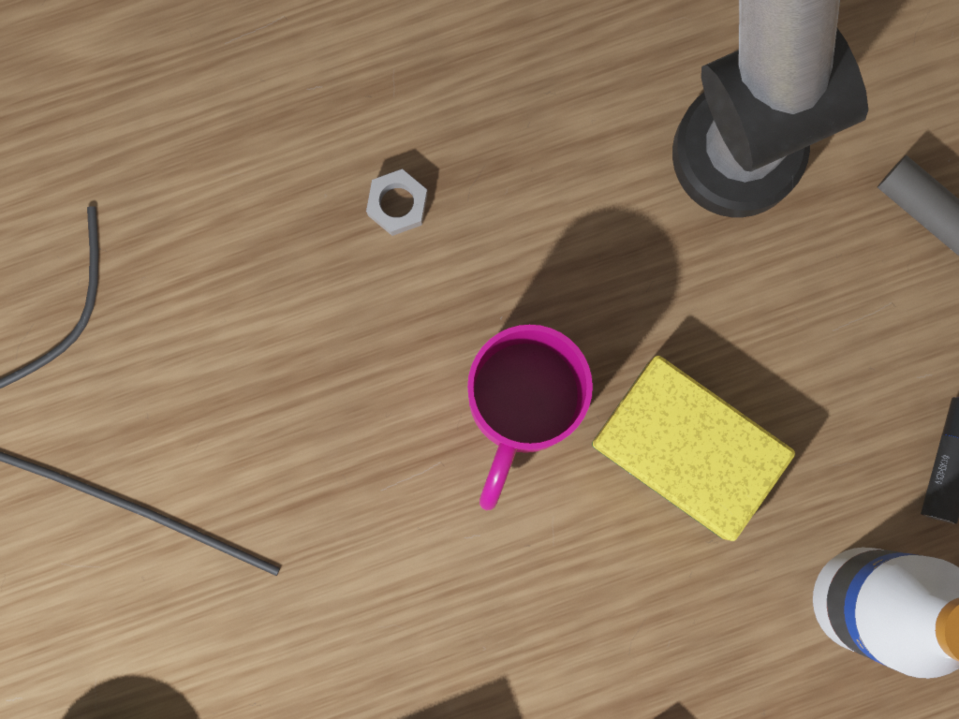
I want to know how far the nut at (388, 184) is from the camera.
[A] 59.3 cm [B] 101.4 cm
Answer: [B]
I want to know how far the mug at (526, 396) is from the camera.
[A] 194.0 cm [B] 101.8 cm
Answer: [B]
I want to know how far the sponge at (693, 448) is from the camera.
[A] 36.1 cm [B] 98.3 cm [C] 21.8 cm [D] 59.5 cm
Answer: [B]
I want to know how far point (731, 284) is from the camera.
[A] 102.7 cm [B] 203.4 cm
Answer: [A]
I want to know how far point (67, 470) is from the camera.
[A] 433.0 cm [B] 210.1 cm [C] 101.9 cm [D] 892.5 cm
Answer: [C]
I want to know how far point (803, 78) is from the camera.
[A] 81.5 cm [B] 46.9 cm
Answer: [A]
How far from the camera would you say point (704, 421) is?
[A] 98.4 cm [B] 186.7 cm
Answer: [A]
